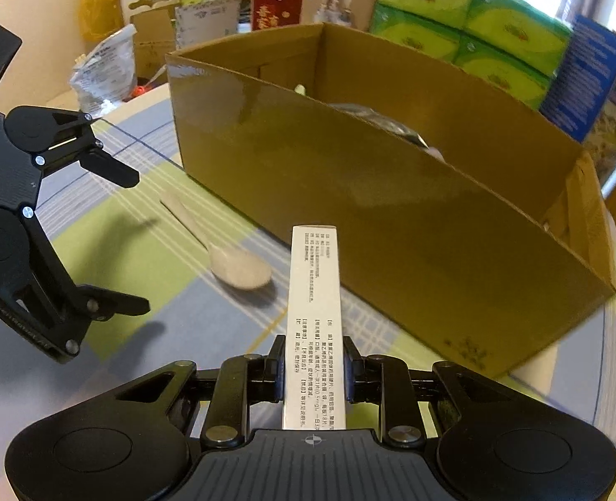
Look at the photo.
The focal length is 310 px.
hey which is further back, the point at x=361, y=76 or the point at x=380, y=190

That would be the point at x=361, y=76.

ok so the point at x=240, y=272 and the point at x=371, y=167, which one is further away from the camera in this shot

The farther one is the point at x=240, y=272.

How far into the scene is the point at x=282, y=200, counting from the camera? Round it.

Roughly 22 cm from the viewpoint.

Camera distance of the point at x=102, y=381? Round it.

Around 16 cm.

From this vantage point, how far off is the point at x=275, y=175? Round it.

20 cm from the camera.

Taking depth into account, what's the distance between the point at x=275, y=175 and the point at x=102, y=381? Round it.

Approximately 18 cm.

